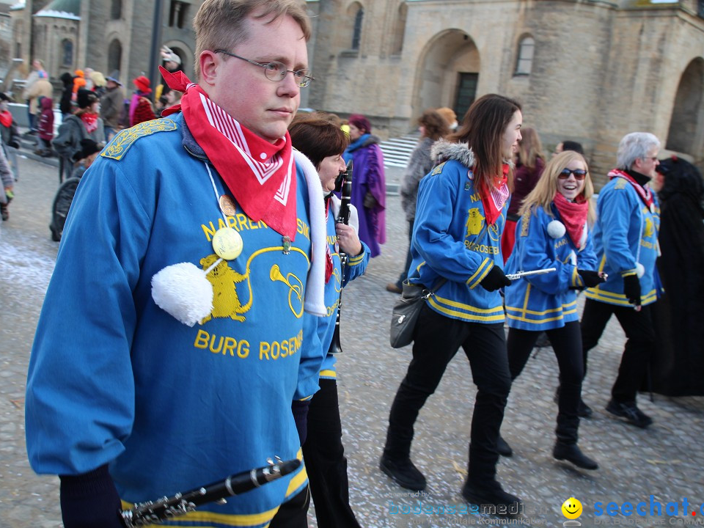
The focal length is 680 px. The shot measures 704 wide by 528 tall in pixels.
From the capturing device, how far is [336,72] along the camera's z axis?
37864 millimetres

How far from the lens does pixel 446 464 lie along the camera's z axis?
165 inches

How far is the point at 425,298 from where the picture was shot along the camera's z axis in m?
3.79

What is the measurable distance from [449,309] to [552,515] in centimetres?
128

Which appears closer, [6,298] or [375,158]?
[6,298]

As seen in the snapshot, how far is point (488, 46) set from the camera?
29586 mm

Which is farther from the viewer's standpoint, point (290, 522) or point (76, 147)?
point (76, 147)

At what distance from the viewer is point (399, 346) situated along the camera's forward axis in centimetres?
385

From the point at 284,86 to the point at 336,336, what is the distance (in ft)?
5.57

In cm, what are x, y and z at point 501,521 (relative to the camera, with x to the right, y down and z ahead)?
(78, 136, 361)

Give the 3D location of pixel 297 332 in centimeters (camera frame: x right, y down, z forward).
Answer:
(-14, 18, 179)

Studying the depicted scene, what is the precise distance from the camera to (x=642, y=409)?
564 cm

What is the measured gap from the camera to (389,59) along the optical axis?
3537 centimetres

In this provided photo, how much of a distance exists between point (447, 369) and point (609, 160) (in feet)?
79.4

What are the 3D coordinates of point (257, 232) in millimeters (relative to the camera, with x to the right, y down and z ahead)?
(-229, -75, 1641)

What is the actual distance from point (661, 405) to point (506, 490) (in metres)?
2.48

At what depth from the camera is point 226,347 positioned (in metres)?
1.58

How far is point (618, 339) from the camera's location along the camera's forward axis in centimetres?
760

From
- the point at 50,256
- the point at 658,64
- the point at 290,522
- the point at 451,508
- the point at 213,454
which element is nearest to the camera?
the point at 213,454

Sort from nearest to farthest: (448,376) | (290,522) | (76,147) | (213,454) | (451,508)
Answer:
(213,454) → (290,522) → (451,508) → (448,376) → (76,147)

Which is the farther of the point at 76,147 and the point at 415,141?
the point at 415,141

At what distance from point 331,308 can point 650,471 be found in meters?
3.00

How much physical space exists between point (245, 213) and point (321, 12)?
39.0 m
